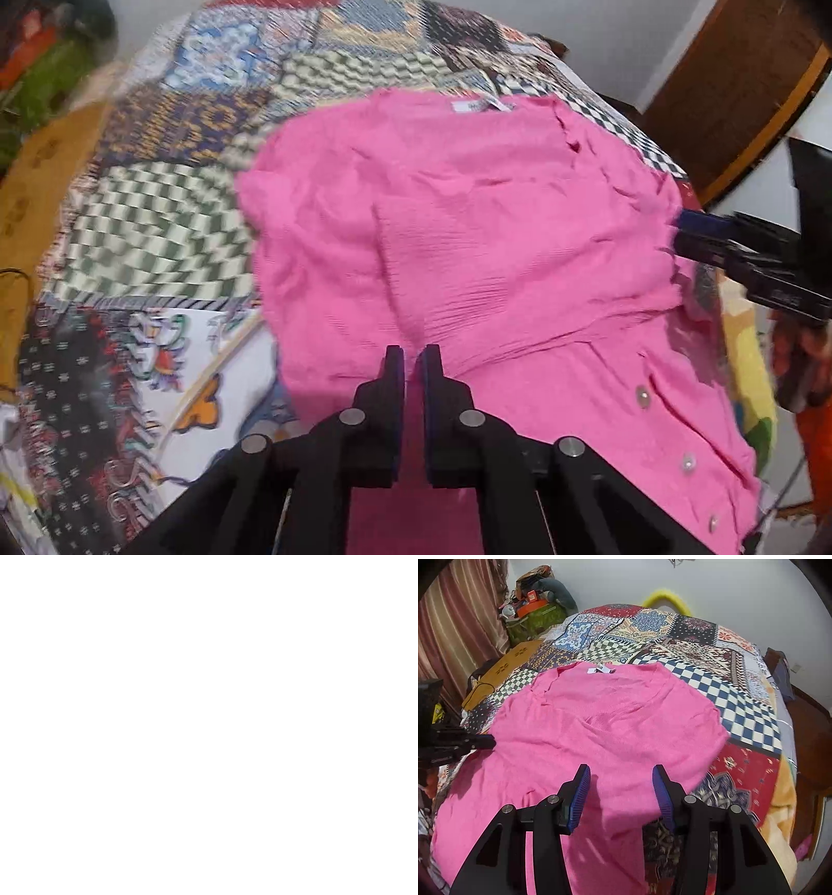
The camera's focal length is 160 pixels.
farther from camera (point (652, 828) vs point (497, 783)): point (497, 783)
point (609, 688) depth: 198 millimetres
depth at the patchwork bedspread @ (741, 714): 157 millimetres
